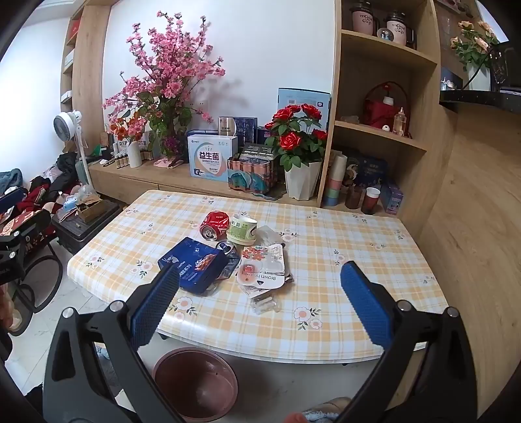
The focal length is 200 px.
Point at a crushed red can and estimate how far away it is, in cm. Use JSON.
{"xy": [214, 226], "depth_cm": 57.5}
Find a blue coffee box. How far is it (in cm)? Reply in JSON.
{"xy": [199, 263], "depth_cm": 47.5}
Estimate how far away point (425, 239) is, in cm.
66.1
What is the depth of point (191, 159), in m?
1.055
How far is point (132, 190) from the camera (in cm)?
119.5
